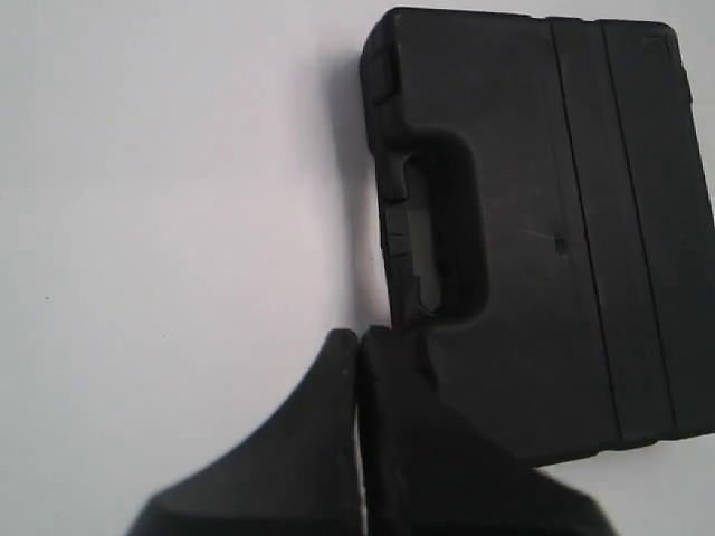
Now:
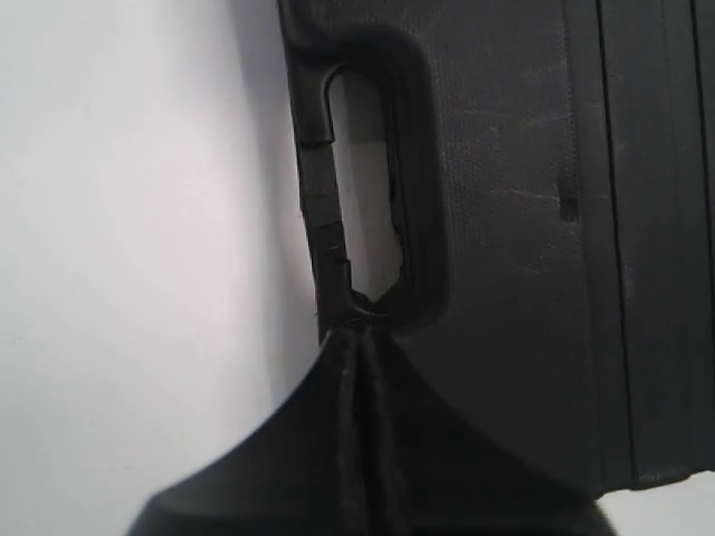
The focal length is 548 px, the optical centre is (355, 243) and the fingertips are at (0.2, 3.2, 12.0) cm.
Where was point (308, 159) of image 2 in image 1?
[390, 210]
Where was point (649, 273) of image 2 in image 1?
[613, 290]
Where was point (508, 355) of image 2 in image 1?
[528, 340]
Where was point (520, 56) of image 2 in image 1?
[526, 153]
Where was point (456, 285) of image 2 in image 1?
[493, 290]
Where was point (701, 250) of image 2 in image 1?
[643, 277]
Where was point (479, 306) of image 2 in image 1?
[508, 305]
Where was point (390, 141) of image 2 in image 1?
[435, 209]
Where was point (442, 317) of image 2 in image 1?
[483, 313]
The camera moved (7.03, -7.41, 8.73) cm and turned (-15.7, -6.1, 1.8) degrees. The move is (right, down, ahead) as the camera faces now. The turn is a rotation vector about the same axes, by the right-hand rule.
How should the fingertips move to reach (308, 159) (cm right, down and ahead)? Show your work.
Same point in image 1: (390, 210)
Lens distortion: small
Corrected for the turn = (390, 210) rotated by (15.7, 6.1, -1.8) degrees = (450, 49)
Disparity in x = 450 - 308 = 142 px
Pixels from centre = 450 - 355 = 95 px
Depth = (focal length · move right - pixels from centre · move ahead) / disparity = (548 · 7.03 - 95 · 8.73) / 142 = (3852.44 - 829.35) / 142 = 3023.09 / 142 = 21.3 cm
Right of the camera = (x - centre x) · depth / focal length = (308 - 355) · 21.3 / 548 = -1.8 cm
Down from the camera = (y - centre y) · depth / focal length = (159 - 243) · 21.3 / 548 = -3.3 cm
From the fingertips = (right, down, depth) - fingertips = (-1.8, -3.3, 21.3) - (0.2, 3.2, 12.0) = (-2.0, -6.5, 9.3) cm
If I closed now, would that point be between the fingertips? no
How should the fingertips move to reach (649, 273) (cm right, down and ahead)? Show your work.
Same point in image 1: (613, 290)
Lens distortion: small
Corrected for the turn = (613, 290) rotated by (15.7, 6.1, -1.8) degrees = (693, 127)
Disparity in y = 127 - 273 = -146 px
Pixels from centre = 127 - 243 = -116 px
Depth = (focal length · move down - pixels from centre · move ahead) / disparity = (548 · (-7.41) - (-116) · 8.73) / (-146) = (-4060.68 - (-1012.68)) / (-146) = -3048 / (-146) = 20.9 cm
Right of the camera = (x - centre x) · depth / focal length = (649 - 355) · 20.9 / 548 = 11.2 cm
Down from the camera = (y - centre y) · depth / focal length = (273 - 243) · 20.9 / 548 = 1.1 cm
From the fingertips = (right, down, depth) - fingertips = (11.2, 1.1, 20.9) - (0.2, 3.2, 12.0) = (11.0, -2.1, 8.9) cm
If I closed now, would that point be between the fingertips? no
